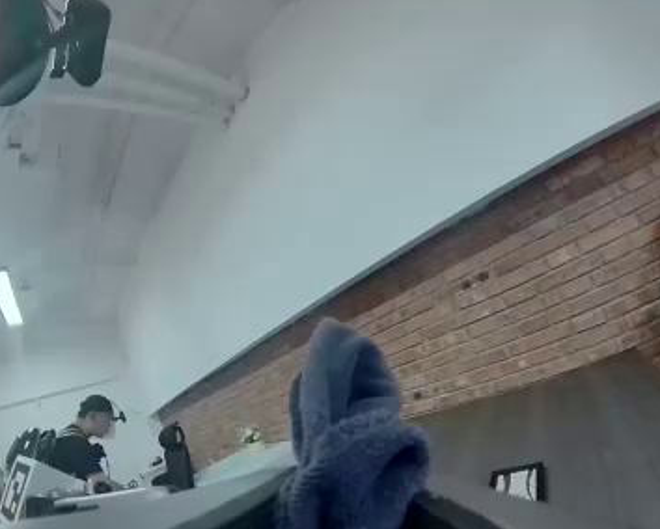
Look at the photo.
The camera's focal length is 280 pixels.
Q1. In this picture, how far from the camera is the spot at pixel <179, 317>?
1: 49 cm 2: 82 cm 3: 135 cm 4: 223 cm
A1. 4

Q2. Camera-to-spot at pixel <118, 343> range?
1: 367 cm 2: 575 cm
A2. 1

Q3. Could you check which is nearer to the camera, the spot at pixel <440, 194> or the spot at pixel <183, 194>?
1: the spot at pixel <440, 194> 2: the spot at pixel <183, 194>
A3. 1

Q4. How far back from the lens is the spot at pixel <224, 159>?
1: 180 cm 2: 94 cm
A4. 1

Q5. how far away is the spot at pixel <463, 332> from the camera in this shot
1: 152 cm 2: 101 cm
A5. 2

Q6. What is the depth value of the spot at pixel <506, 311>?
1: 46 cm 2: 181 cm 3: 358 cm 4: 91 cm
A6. 4

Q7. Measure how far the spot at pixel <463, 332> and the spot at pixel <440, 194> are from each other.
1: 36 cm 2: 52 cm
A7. 2

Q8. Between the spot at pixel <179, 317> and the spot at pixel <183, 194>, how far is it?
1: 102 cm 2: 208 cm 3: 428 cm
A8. 1

